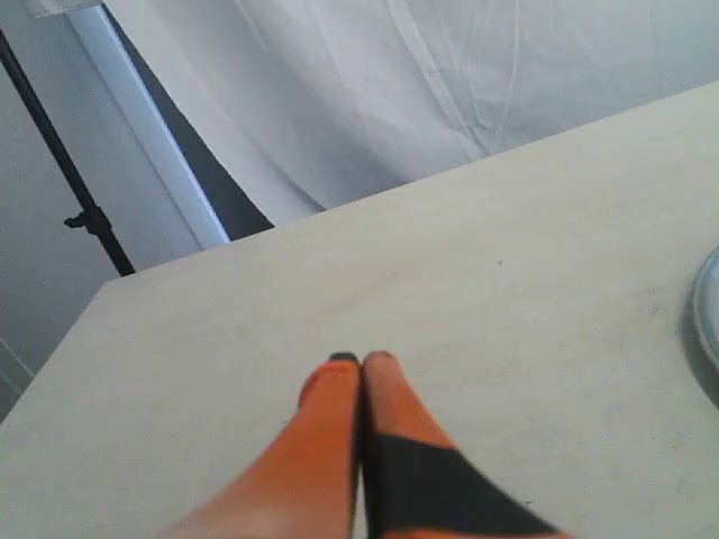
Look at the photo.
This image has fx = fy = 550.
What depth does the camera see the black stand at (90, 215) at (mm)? 762
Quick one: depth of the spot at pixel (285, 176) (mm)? 834
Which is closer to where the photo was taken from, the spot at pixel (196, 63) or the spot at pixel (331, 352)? spot at pixel (331, 352)
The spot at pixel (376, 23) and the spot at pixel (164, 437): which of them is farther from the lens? spot at pixel (376, 23)
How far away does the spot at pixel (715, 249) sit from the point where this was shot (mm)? 363
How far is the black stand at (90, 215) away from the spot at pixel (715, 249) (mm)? 719
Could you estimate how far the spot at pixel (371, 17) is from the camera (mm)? 704
